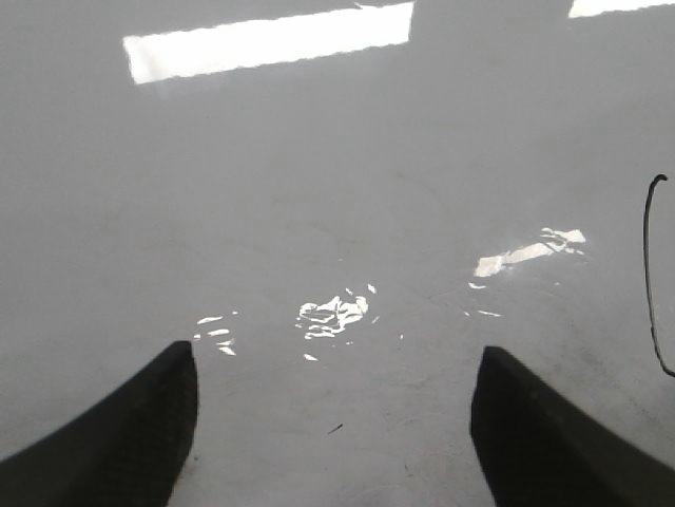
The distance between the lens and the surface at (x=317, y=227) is 8.5 inches.
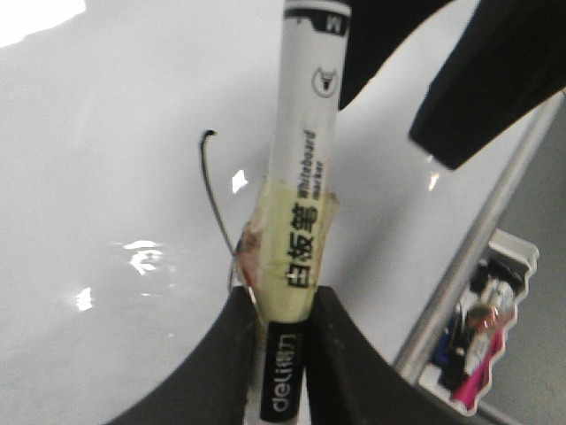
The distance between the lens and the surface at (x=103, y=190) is 7.5 inches.
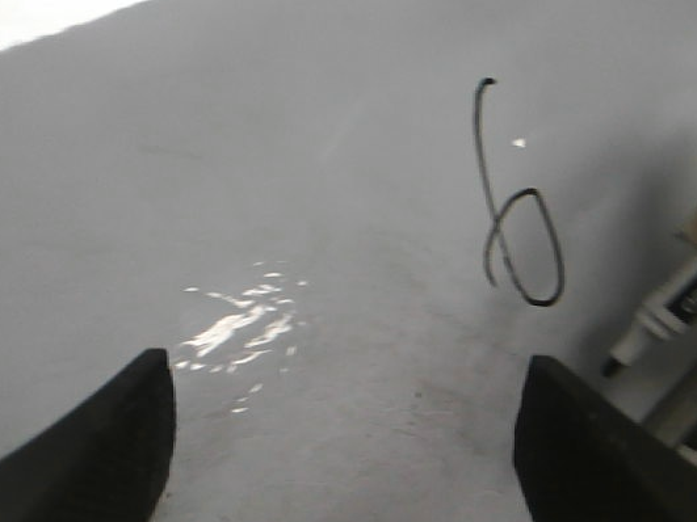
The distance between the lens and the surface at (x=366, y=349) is 9.3 inches.
